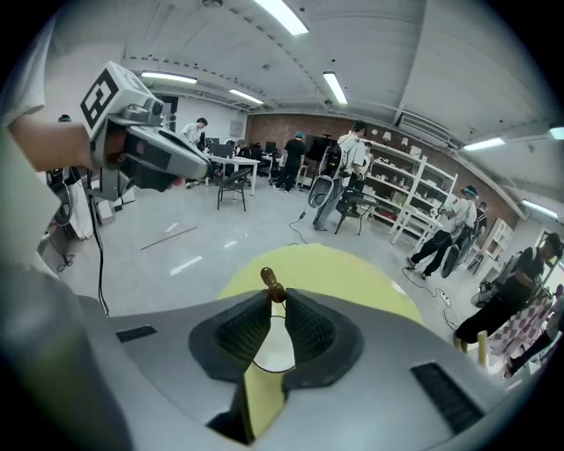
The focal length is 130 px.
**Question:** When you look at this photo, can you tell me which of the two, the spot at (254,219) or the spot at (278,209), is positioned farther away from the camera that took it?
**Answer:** The spot at (278,209).

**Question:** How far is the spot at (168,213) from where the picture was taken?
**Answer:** 1.72 m.

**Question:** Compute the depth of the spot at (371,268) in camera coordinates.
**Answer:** 0.44 m.

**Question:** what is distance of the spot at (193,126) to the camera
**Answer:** 2.31 m.

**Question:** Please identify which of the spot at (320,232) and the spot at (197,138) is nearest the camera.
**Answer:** The spot at (320,232).

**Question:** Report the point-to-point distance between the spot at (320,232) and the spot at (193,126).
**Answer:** 3.54 m.

